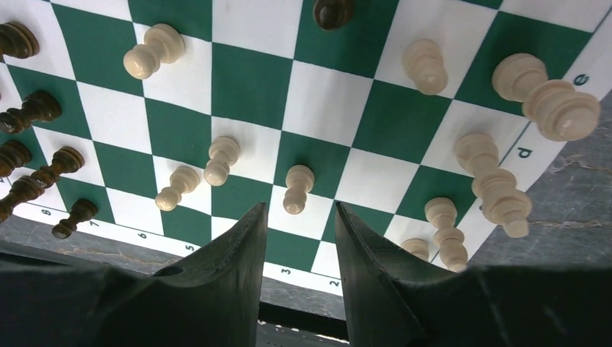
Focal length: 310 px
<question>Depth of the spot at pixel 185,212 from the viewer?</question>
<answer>approx. 20.9 centimetres</answer>
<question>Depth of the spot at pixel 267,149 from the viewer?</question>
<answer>approx. 16.9 centimetres</answer>
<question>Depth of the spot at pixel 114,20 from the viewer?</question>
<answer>approx. 13.9 centimetres</answer>
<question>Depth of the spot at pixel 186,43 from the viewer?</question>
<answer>approx. 14.1 centimetres</answer>
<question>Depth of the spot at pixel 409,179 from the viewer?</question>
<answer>approx. 16.8 centimetres</answer>
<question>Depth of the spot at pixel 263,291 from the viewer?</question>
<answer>approx. 25.6 centimetres</answer>
